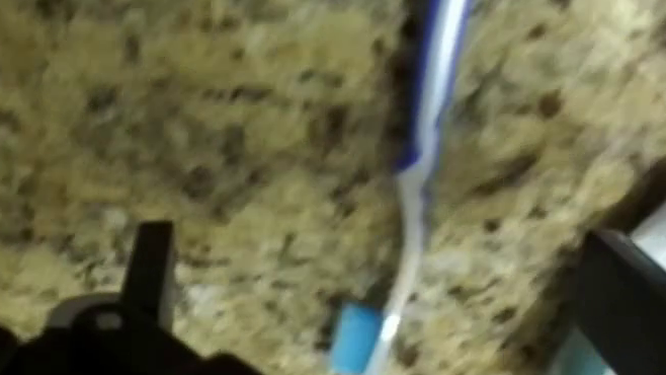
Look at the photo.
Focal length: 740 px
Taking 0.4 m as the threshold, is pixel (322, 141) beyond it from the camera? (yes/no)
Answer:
No
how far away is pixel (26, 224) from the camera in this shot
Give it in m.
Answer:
It's roughly 0.210 m from the lens.
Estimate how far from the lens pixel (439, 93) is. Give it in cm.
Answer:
About 18.2 cm from the camera.
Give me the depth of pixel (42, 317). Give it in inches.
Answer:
9.0 in.
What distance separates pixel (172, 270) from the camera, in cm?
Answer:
14.0 cm or so.
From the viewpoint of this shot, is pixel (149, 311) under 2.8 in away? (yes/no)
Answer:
No
